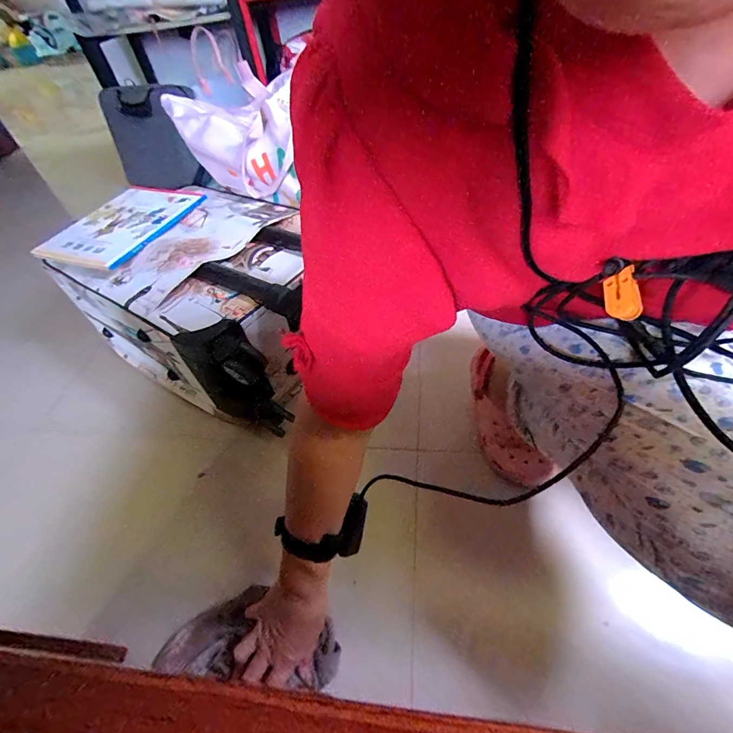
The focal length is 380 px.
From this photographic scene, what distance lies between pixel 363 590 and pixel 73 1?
1945mm

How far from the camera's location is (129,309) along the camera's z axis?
0.631 metres

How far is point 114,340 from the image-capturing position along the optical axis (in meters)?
0.863

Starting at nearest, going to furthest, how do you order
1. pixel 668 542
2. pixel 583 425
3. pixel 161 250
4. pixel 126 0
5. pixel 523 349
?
pixel 668 542 → pixel 583 425 → pixel 523 349 → pixel 161 250 → pixel 126 0

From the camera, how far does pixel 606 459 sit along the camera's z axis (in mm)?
336

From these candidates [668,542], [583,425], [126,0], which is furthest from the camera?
[126,0]

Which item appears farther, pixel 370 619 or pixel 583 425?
pixel 370 619

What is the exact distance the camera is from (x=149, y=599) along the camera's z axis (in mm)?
550

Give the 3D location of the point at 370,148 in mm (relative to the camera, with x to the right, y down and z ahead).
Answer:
(2, -132, 227)

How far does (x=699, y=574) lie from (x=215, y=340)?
1.927 feet

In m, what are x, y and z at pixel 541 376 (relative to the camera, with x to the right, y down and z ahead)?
(0.184, 0.011, 0.395)

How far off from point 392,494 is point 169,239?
641 millimetres

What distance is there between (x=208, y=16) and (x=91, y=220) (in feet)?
3.175

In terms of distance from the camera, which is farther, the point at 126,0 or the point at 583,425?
the point at 126,0

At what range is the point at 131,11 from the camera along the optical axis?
50.15 inches

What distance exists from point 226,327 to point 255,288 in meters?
0.088

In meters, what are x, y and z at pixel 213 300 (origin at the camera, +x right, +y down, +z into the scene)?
(-0.252, -0.109, 0.618)

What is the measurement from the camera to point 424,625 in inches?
19.41

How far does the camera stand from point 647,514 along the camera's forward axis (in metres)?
0.307

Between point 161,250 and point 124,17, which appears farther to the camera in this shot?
point 124,17

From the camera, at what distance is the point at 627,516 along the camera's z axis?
1.083 feet

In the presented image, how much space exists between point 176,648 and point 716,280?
68.7 centimetres

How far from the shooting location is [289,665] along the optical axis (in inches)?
16.99
